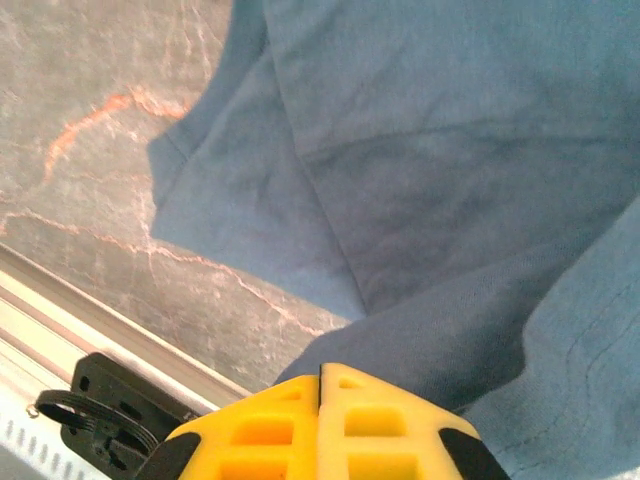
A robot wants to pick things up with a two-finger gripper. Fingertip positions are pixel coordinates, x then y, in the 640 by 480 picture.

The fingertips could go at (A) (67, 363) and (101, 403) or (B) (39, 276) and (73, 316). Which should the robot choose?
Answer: A

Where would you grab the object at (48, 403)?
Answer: [[66, 364], [101, 403]]

